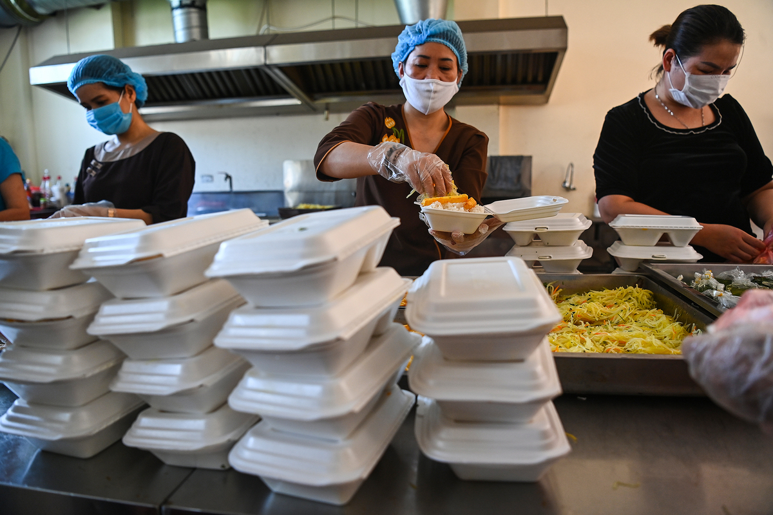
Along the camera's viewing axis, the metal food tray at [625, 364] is 751 mm out.
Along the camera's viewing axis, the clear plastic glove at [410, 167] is 1125 mm out.
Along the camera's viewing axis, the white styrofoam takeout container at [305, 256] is 546 mm out.
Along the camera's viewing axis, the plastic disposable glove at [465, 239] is 1200 mm out.
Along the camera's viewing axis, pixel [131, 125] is 1613 mm out.
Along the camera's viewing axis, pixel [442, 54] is 1366 mm out.
